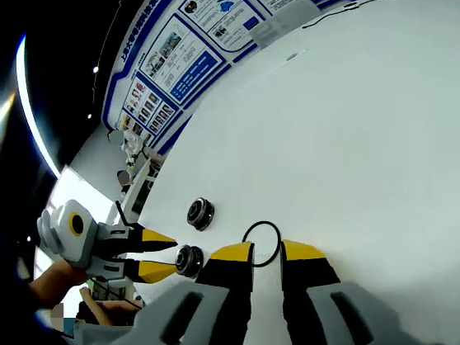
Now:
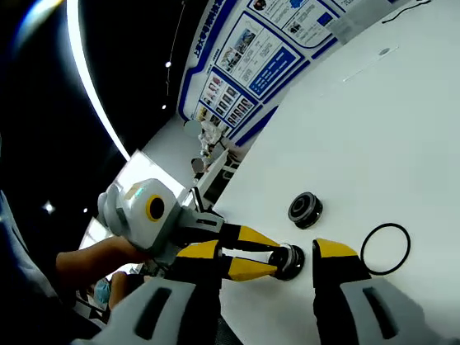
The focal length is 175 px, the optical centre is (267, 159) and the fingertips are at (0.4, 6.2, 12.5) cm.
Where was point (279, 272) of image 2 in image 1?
[183, 270]
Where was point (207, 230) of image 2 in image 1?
[122, 238]
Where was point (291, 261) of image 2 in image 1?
[191, 260]
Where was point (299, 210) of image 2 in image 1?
[193, 214]
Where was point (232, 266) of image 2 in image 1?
[140, 269]
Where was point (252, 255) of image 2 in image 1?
[155, 257]
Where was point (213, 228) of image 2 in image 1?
[123, 235]
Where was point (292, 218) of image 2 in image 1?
[189, 222]
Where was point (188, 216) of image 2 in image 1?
[103, 229]
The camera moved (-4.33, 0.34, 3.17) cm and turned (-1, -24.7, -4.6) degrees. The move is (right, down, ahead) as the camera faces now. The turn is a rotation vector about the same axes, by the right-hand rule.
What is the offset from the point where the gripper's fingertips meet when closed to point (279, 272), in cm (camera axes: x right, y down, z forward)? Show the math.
Same point in image 1: (183, 270)
Lens distortion: too large to triangulate
Depth ≈ 15.1 cm
Right of the camera ≈ 1.3 cm
Down from the camera ≈ 11.5 cm
Offset = (right, down, depth) − fingertips = (1.3, 11.5, 15.1) − (0.4, 6.2, 12.5) = (0.9, 5.3, 2.6) cm
Would the fingertips close on that exact spot? no
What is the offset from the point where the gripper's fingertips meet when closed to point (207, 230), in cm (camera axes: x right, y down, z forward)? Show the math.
Same point in image 1: (122, 238)
Lens distortion: too large to triangulate
Depth ≈ 17.9 cm
Right of the camera ≈ -6.8 cm
Down from the camera ≈ 8.0 cm
Offset = (right, down, depth) − fingertips = (-6.8, 8.0, 17.9) − (0.4, 6.2, 12.5) = (-7.2, 1.8, 5.4) cm
Would the fingertips close on that exact spot? no
